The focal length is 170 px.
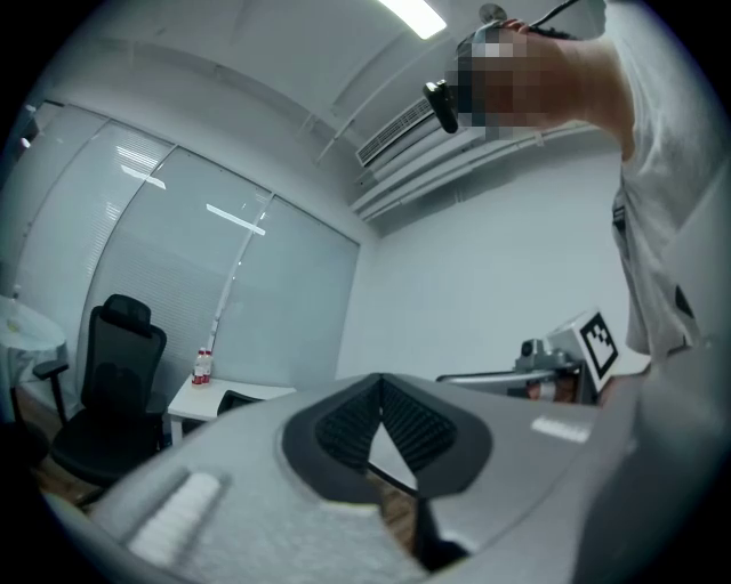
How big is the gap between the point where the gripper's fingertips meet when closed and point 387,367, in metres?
1.577

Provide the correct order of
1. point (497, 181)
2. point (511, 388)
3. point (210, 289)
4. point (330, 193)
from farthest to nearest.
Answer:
point (330, 193), point (497, 181), point (210, 289), point (511, 388)

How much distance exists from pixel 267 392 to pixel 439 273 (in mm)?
1713

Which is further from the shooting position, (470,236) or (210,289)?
(470,236)

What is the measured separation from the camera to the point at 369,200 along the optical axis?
1859 millimetres

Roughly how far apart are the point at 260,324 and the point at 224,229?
85.0 centimetres

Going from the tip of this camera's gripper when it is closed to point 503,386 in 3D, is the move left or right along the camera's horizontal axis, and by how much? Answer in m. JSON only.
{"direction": "right", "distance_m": 0.100}

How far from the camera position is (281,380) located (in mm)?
1295

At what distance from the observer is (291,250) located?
152.5cm

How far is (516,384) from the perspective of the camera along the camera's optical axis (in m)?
0.106

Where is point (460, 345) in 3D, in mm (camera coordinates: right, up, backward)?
(663, -400, -1151)

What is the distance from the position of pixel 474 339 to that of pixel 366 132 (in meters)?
2.401

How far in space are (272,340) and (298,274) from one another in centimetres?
64.1

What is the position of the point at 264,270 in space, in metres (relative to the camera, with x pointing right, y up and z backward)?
(-0.909, 0.171, -1.337)

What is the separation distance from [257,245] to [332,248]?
779 millimetres

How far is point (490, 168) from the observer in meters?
1.384

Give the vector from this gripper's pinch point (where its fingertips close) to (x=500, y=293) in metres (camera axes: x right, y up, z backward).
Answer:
(0.923, 0.032, -0.952)

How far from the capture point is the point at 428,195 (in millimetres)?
1927

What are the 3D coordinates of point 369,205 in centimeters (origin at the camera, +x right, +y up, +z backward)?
(-1.2, 106.0, -201.6)

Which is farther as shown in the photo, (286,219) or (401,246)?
(401,246)

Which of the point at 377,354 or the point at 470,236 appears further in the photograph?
the point at 377,354

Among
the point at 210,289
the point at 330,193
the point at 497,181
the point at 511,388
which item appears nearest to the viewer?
the point at 511,388

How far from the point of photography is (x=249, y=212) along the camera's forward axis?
127.7 centimetres

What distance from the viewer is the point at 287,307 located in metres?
1.436

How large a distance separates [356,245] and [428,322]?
49.41 inches

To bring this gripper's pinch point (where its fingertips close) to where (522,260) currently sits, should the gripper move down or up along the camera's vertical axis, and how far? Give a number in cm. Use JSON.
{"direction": "up", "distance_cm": 27.2}

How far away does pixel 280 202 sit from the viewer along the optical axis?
58.09 inches
